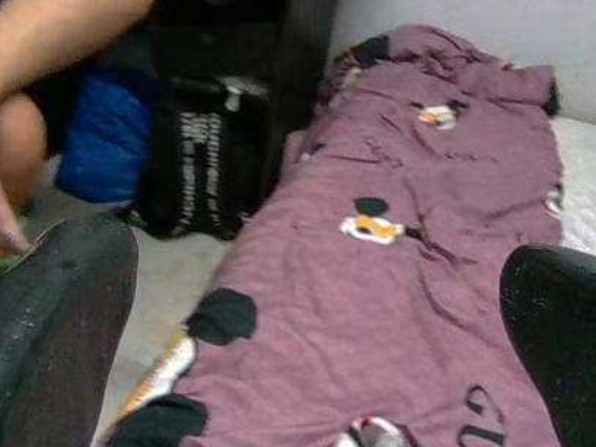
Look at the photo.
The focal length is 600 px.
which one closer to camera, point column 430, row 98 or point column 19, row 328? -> Point column 19, row 328 is closer.
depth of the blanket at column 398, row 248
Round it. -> Maybe 32 in.
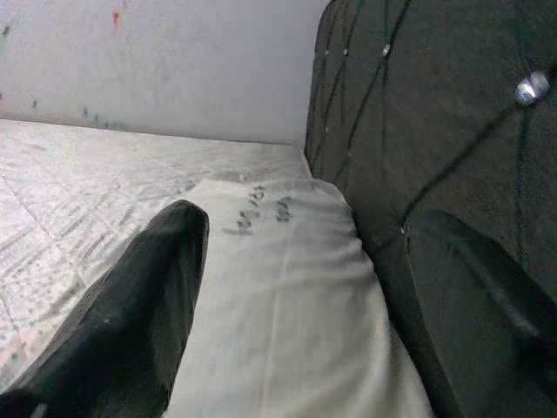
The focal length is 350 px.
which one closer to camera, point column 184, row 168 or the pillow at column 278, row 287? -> The pillow at column 278, row 287 is closer.
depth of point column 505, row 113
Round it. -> Maybe 9 in.
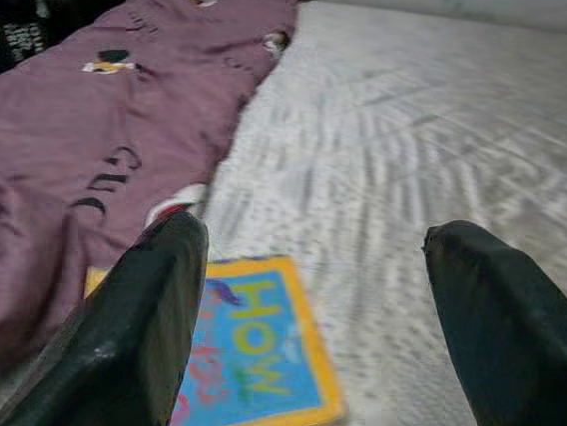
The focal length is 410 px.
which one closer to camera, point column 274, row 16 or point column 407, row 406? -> Point column 407, row 406 is closer.
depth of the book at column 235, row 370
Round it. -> Maybe 12 in.
